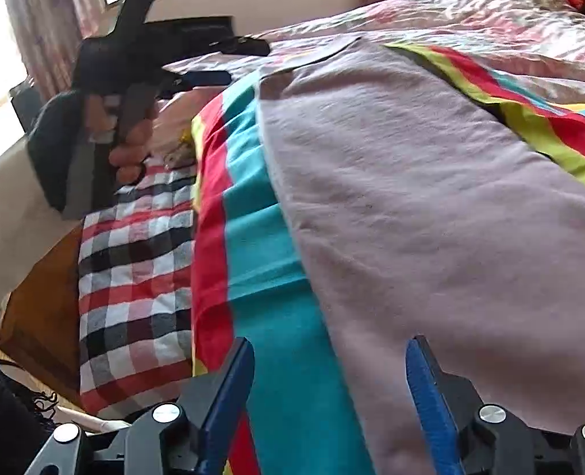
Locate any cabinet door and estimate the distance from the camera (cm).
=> This photo doesn't show any cabinet door.
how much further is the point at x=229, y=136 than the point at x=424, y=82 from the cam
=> The depth gap between the point at x=424, y=82 and the farther point at x=229, y=136 is 9 cm.
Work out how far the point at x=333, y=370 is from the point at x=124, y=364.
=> The point at x=124, y=364 lies at a distance from the point at x=333, y=370 of about 37 cm.
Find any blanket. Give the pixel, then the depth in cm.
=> x=266, y=281, 23 cm
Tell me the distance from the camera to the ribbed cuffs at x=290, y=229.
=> This photo doesn't show any ribbed cuffs.
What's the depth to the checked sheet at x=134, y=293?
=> From where the picture was taken, the checked sheet at x=134, y=293 is about 51 cm away.
